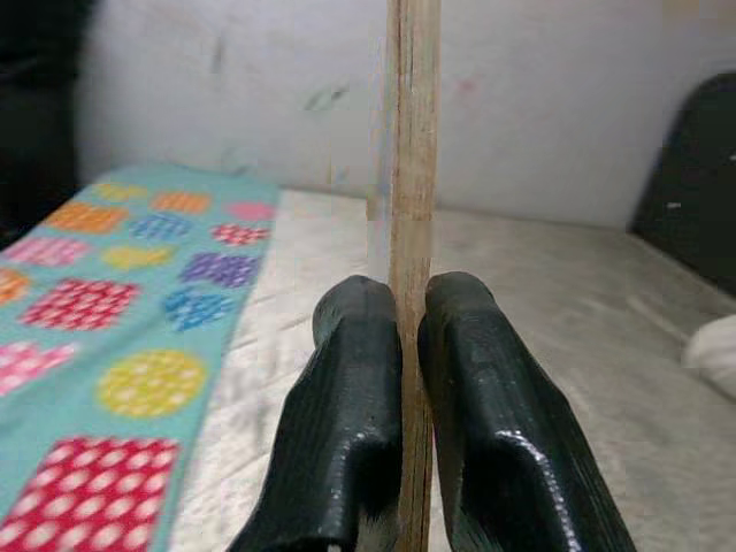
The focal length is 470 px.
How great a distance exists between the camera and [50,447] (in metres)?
0.505

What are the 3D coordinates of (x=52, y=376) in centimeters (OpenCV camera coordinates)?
(-40.7, 13.3, 59.5)

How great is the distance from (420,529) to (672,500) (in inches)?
25.93

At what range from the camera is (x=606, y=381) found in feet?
2.622

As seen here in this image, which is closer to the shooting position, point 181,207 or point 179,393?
point 179,393

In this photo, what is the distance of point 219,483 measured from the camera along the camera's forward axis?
19.88 inches

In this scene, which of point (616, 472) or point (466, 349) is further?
point (616, 472)

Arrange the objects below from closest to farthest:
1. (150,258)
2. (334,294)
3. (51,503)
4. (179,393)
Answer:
(334,294) → (51,503) → (179,393) → (150,258)

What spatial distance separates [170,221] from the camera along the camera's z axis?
106.4cm

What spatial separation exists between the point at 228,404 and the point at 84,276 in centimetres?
40.5

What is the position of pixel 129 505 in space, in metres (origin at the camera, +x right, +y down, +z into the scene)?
(-0.240, 0.232, 0.463)

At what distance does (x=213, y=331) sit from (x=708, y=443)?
2.537ft

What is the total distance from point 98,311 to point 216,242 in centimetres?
32.9

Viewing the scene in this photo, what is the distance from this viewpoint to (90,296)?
2.507 feet

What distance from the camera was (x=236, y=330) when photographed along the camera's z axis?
75.3cm

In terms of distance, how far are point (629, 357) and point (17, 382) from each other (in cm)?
97.8

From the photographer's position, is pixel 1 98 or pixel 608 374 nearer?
pixel 608 374

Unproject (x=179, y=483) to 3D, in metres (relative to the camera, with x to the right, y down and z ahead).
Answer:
(-0.203, 0.225, 0.495)

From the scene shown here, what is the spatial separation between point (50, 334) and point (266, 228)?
0.549 metres

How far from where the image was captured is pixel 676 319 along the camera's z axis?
1081 mm

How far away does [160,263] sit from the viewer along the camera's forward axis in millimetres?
892

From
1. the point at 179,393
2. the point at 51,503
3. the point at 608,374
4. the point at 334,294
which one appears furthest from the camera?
the point at 608,374

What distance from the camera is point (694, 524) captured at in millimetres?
560
